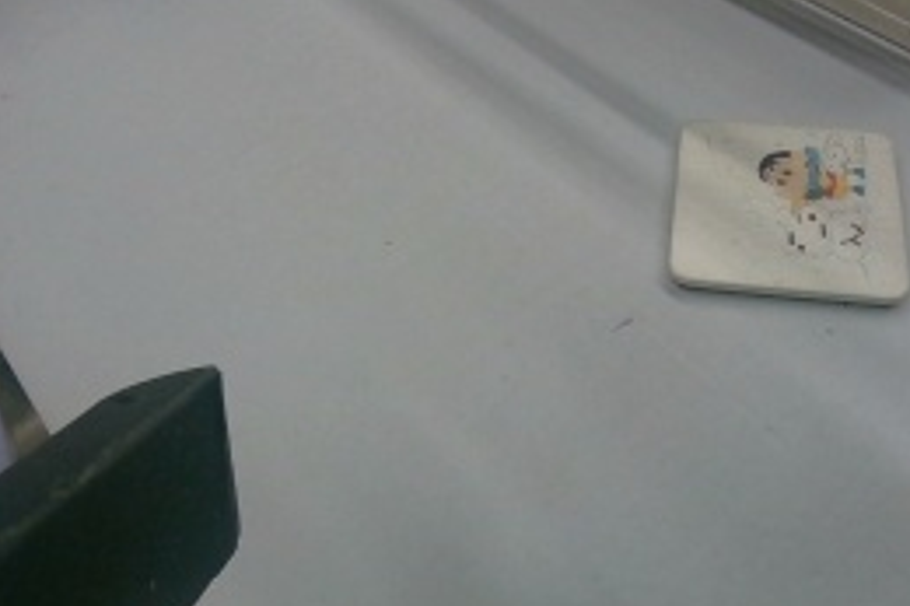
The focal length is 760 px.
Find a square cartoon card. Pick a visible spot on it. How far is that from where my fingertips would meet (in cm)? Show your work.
Where the fingertips would meet: at (594, 390), depth ≈ 11.2 cm
Square cartoon card: at (789, 229), depth ≈ 19.5 cm
Ahead = object depth − fingertip depth = 19.5 − 11.2 = 8.3 cm
Right of the fingertips ≈ 5.7 cm
Down from the fingertips ≈ -3.6 cm
Straight-line distance = √(ahead² + right² + down²) = √(8.3² + 5.7² + (-3.6)²) = 10.7 cm
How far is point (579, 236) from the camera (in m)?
0.204
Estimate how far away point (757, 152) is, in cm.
21.2
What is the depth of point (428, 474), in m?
0.170
